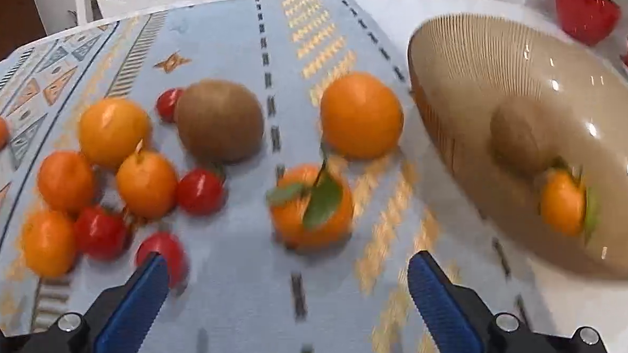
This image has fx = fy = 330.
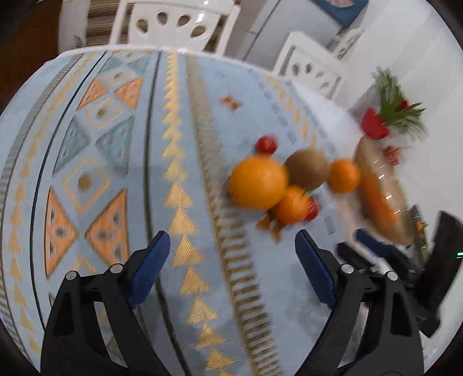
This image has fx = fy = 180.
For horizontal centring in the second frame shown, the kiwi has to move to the left.
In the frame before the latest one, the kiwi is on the left.
